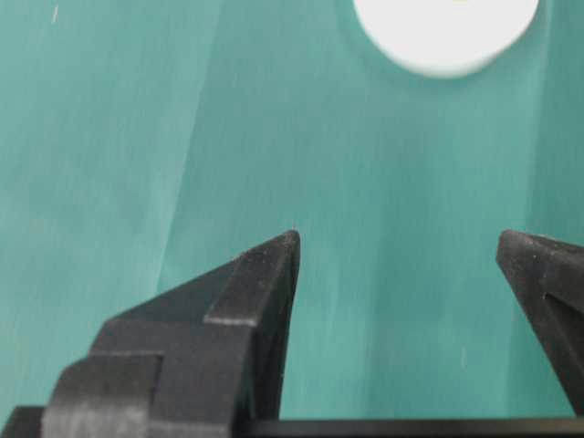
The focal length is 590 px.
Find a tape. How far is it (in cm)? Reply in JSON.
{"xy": [446, 31], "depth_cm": 23.4}
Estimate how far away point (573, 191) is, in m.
0.252
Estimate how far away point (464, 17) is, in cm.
23.5
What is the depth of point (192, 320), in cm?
9.2
